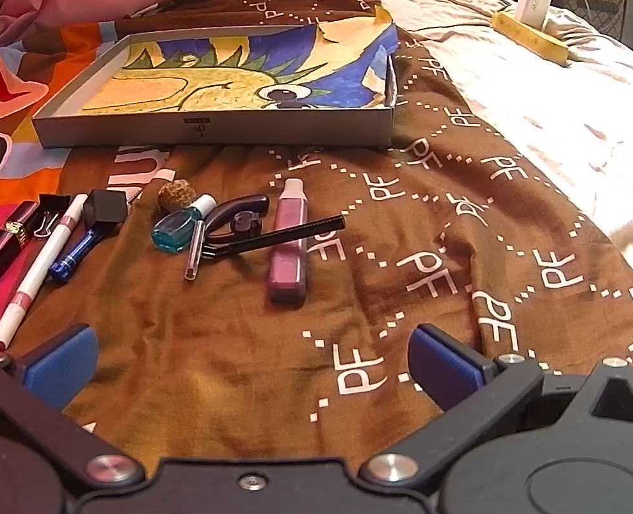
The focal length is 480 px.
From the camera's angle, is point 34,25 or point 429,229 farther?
point 34,25

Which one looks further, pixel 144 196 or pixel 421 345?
pixel 144 196

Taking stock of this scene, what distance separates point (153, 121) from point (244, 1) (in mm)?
345

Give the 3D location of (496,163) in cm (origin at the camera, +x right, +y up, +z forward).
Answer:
(13.9, 6.8, 34.3)

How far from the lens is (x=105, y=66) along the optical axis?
0.530 meters

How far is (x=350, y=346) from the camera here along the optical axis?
10.31 inches

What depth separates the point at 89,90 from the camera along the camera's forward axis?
1.626 ft

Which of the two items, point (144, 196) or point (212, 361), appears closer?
point (212, 361)

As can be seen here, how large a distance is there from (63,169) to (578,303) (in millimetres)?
428

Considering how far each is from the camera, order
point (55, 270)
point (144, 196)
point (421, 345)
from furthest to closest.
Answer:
point (144, 196), point (55, 270), point (421, 345)

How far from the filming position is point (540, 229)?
297 millimetres

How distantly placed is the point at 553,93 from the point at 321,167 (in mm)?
364

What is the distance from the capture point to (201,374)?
241 millimetres

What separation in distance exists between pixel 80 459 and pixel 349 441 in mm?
177

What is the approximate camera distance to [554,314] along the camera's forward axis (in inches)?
9.63

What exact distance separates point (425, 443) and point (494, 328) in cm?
18.8

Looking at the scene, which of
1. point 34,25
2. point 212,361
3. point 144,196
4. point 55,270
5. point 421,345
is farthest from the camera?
point 34,25

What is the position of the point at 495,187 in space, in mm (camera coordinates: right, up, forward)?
(132, 48, 330)

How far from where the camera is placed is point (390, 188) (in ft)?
1.137

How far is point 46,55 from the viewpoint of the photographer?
626 millimetres

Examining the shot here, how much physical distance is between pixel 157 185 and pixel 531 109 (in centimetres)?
41.0

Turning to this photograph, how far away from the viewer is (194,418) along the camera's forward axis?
0.222 metres

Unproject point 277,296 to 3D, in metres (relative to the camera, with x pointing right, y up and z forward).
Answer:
(-0.023, -0.023, 0.281)
